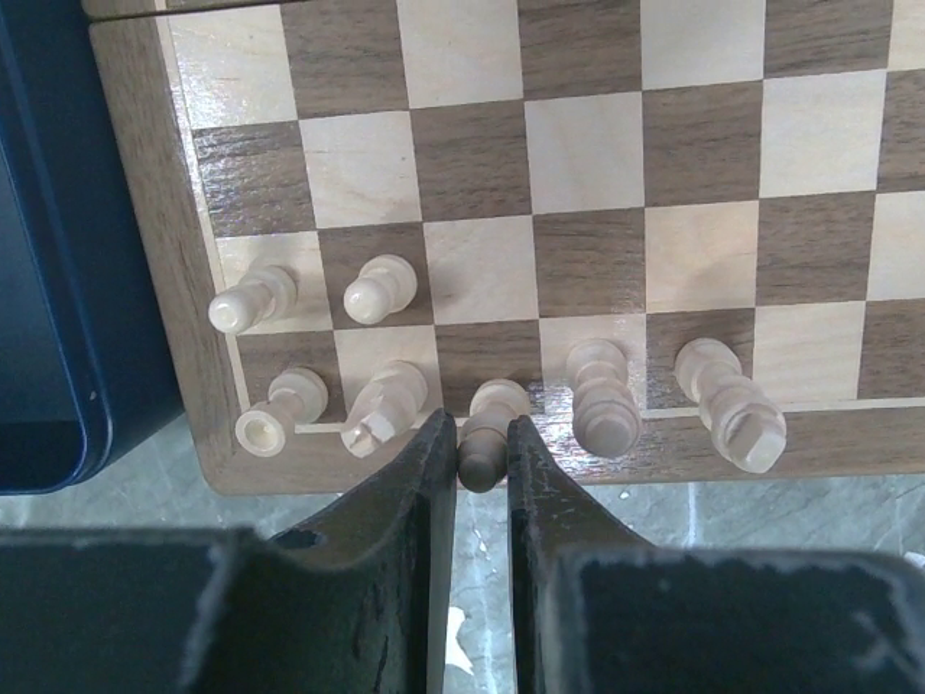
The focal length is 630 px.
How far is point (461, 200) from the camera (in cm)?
17.2
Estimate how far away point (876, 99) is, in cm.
15.8
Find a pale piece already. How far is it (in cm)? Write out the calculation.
Location: (740, 415)
Edge pixels: (705, 425), (755, 383)
Size in pixels = √((755 - 705)² + (425 - 383)²) = 65 px
True size ≈ 1.5 cm
Depth = focal length × true size / size in pixels = 630 × 1.5 / 65 = 14.5 cm
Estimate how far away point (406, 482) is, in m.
0.10
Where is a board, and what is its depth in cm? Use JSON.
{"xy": [799, 180], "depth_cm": 16.5}
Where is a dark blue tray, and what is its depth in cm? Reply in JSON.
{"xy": [38, 386], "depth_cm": 22.3}
